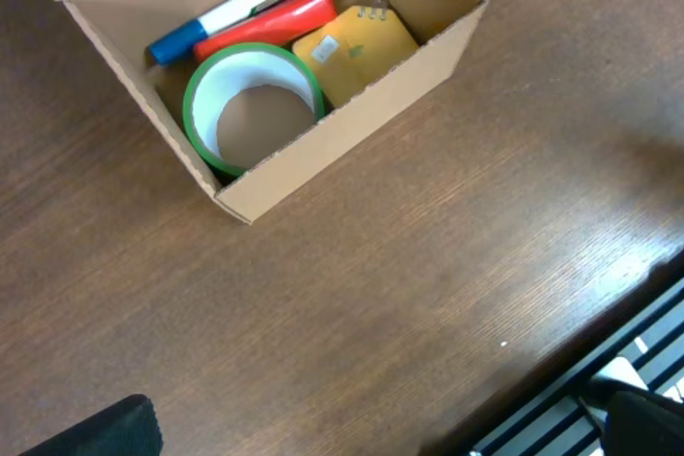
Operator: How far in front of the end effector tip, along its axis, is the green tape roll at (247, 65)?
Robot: It's 26.7 centimeters.
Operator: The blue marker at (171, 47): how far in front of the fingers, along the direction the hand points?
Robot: Close to 26.7 centimeters.
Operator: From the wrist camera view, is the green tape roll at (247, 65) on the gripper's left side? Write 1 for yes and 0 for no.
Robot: 1
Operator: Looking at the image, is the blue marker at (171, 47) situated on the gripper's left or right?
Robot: Left for the blue marker at (171, 47).
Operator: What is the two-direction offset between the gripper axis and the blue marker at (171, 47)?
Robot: To line the gripper up with the blue marker at (171, 47) in its own frame, it should move 14.6 centimeters to the left and 6.3 centimeters up.
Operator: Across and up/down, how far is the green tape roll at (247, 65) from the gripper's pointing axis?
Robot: Go 9.6 centimeters to the left and 5.1 centimeters up.
